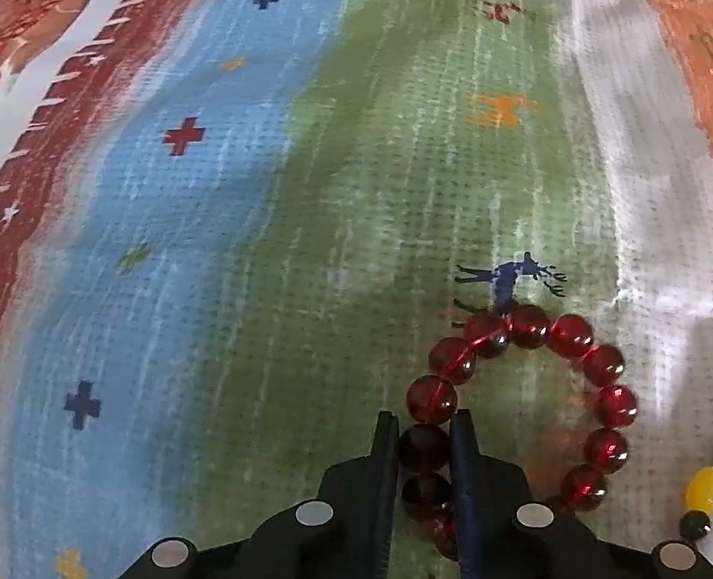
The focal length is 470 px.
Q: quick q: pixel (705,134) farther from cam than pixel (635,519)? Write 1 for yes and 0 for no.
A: 1
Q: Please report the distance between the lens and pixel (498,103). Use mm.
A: 173 millimeters
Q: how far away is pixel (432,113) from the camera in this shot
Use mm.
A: 172 millimeters
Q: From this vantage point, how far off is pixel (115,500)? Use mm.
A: 119 millimeters
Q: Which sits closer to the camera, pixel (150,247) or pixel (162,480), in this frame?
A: pixel (162,480)
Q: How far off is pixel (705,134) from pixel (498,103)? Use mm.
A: 102 millimeters
